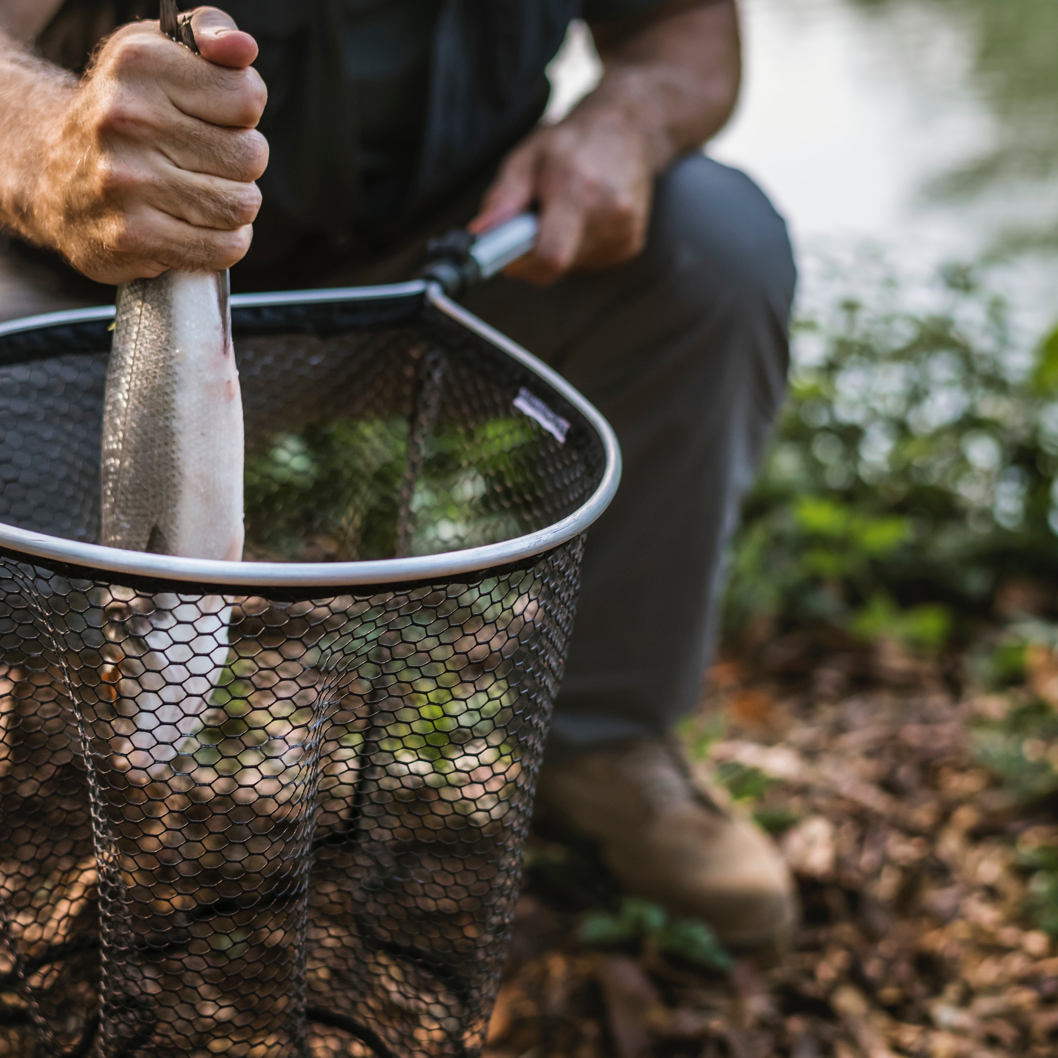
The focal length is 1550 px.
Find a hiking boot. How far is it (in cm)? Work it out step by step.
Position in the image: (675, 842)
Edge pixels: (556, 763), (793, 927)
Size in pixels = sqrt((793 - 556)**2 + (927 - 763)**2) = 288 px
Actual size ~ 18.4 cm
Depth = focal length * actual size / size in pixels = 1550 * 18.4 / 288 = 99.0 cm
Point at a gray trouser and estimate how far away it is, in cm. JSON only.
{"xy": [586, 327], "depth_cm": 97.8}
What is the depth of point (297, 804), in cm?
66.3
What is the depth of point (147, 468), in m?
0.655
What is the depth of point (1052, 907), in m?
1.002
